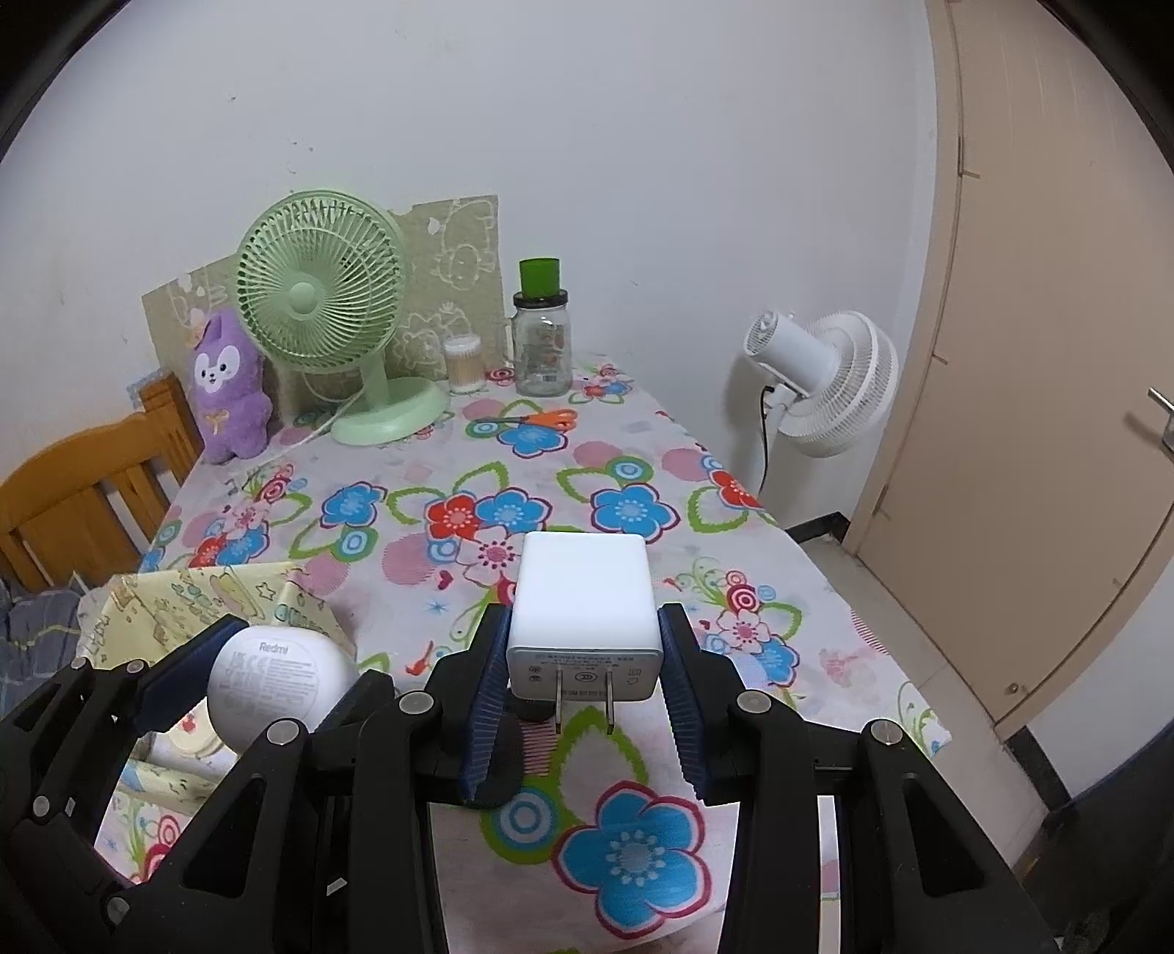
Operator: Destination is the white fan at (833, 369). Moving the green fan at (323, 266) there: closer to the camera or farther from the camera?
Robot: Farther.
Operator: I'm curious, is the small white plug charger narrower than 77 mm?
Robot: Yes.
Operator: Does the white fan at (833, 369) appear to the left or to the right of the small white plug charger in the frame?
Robot: Right.
Operator: As seen in the frame, should the small white plug charger be carried up or down to reach the green fan at (323, 266)?
Robot: Up.
